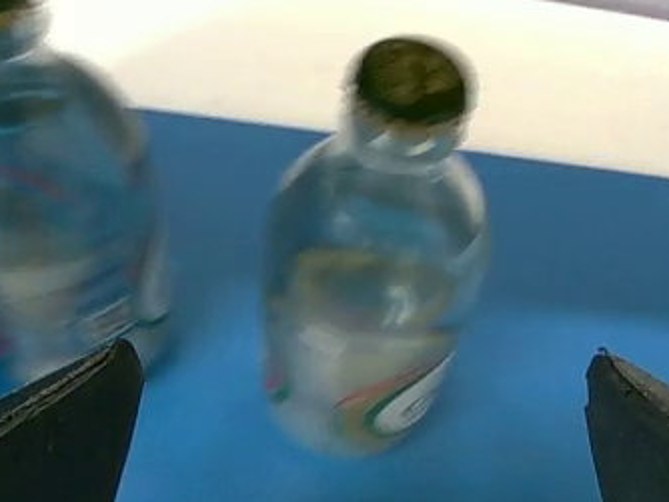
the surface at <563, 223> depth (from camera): 38 centimeters.
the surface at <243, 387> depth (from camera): 31 centimeters.
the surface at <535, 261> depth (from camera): 36 centimeters.
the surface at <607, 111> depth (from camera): 44 centimeters.
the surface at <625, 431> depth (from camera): 12 centimeters.
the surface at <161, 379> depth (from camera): 31 centimeters.
